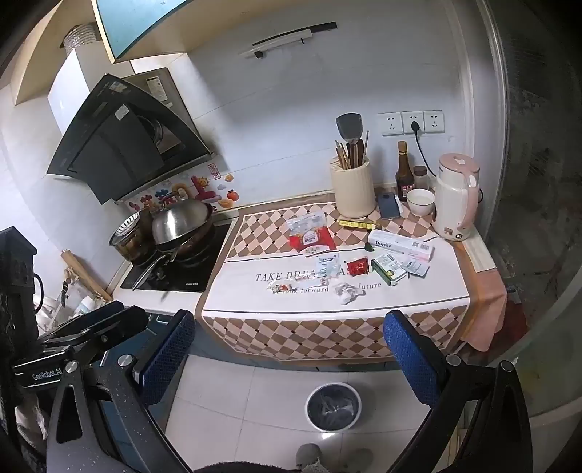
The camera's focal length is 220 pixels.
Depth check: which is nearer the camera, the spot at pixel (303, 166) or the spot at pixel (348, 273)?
the spot at pixel (348, 273)
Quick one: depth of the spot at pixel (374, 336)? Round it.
59 cm
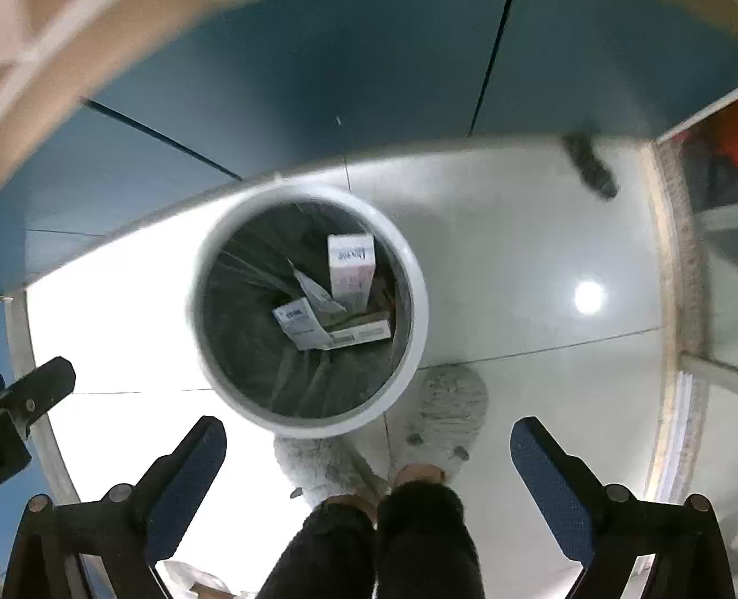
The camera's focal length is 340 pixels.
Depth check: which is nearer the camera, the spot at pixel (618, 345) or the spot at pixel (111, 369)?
the spot at pixel (618, 345)
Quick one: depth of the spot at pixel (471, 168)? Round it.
45 cm
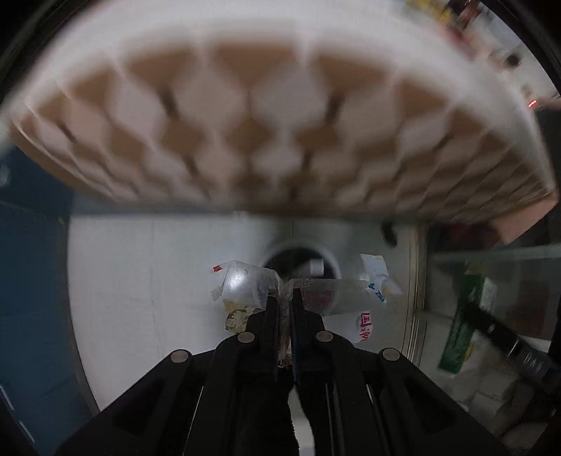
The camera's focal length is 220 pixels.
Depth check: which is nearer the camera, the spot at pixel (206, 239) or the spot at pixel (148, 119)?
the spot at pixel (148, 119)
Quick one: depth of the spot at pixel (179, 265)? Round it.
73 cm
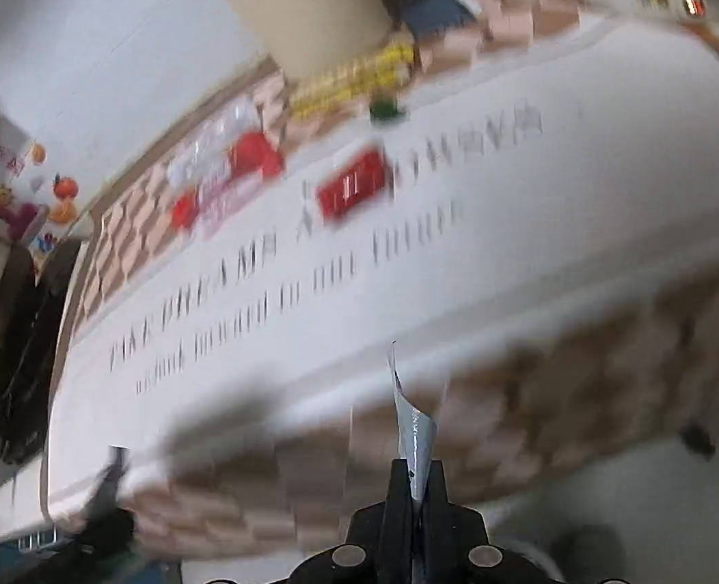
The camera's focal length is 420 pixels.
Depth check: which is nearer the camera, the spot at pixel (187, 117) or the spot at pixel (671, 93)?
the spot at pixel (671, 93)
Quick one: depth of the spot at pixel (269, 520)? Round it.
37 cm
